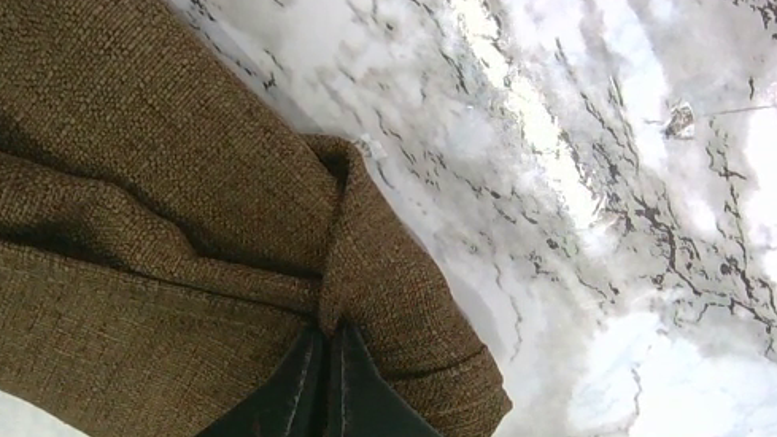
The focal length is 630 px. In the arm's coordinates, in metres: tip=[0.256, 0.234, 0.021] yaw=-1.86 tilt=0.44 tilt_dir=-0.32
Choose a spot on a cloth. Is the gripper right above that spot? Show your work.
Cloth: pixel (85, 223)
Where the gripper would land: (330, 320)
Error right in the image ≈ -0.048 m
Error up in the image ≈ 0.035 m
Image right, in the arm's axes = (cos(yaw), sin(yaw)) = (cos(-1.86), sin(-1.86)) = (-0.285, -0.958)
Image up, in the arm's axes = (-sin(yaw), cos(yaw)) = (0.958, -0.285)
Move = error right × image right + error up × image up = -0.048 × (-0.285, -0.958) + 0.035 × (0.958, -0.285) = (0.047, 0.036) m
New position = tip + move = (0.256, 0.234) + (0.047, 0.036) = (0.303, 0.270) m
Distance to move = √(0.047² + 0.036²) = 0.059 m
Lined up (within 0.02 m)? 0.059 ≥ 0.02, so no
